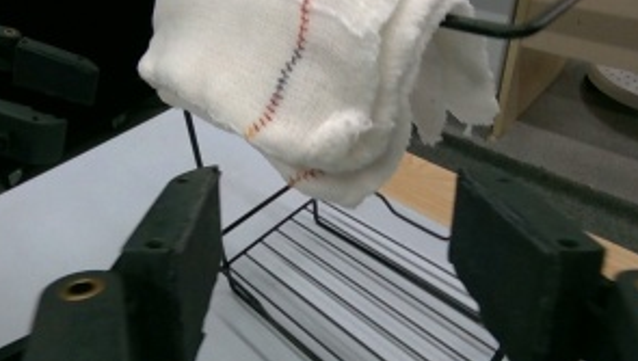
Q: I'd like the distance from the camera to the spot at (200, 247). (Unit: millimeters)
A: around 81 mm
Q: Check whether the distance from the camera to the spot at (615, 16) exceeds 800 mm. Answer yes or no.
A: yes
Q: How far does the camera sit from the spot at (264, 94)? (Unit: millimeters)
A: around 147 mm
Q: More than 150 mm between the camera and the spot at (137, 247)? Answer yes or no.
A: no
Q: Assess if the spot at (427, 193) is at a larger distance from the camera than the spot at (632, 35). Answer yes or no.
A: no
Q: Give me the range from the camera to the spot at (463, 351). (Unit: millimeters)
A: around 347 mm
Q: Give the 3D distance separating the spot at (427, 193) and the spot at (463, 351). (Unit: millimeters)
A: around 193 mm
